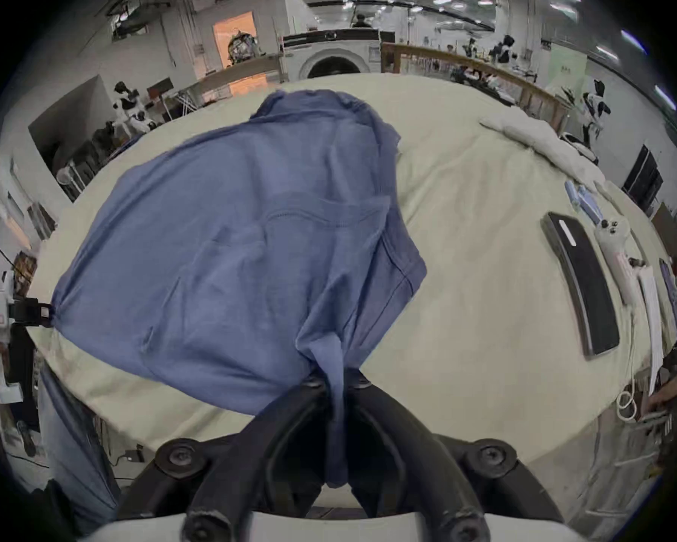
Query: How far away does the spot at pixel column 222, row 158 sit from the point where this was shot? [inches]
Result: ~10.7 inches
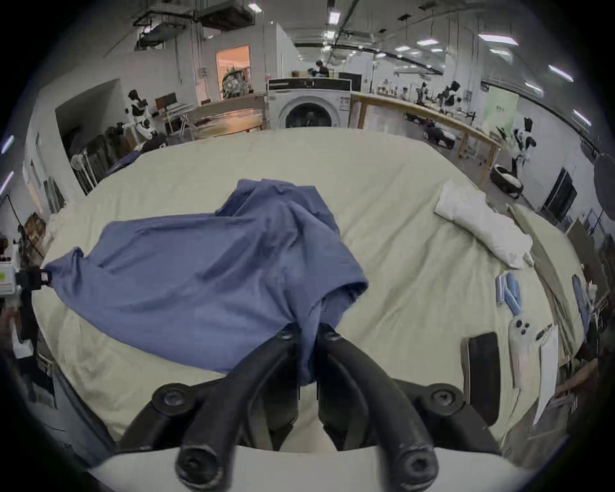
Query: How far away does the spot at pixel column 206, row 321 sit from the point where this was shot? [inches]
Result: ~6.2 inches
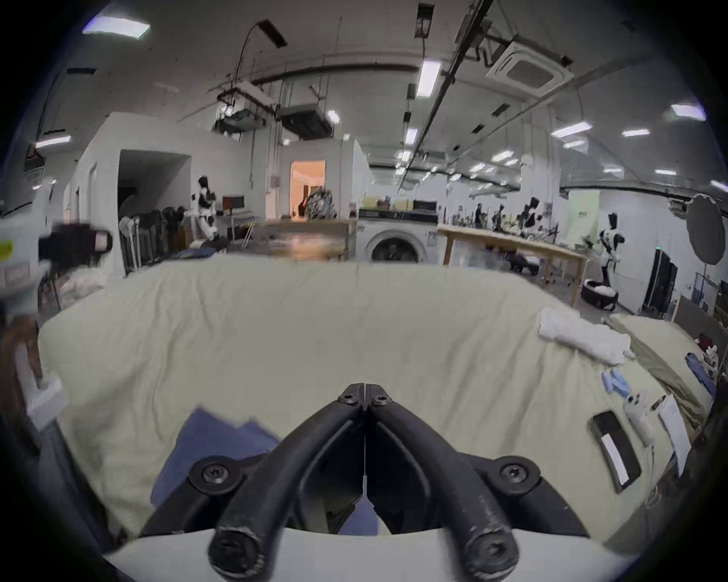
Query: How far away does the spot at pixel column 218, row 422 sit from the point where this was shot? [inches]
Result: ~8.4 inches
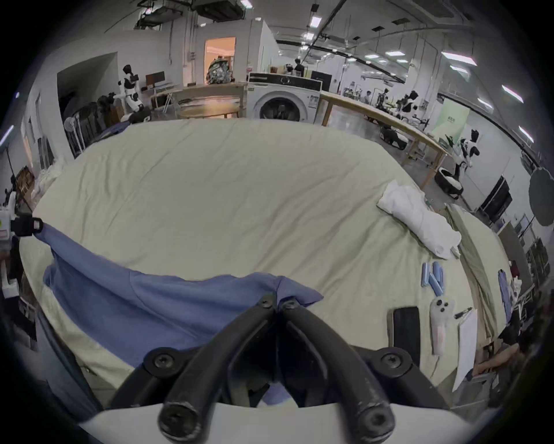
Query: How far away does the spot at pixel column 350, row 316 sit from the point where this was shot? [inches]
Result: ~8.7 inches
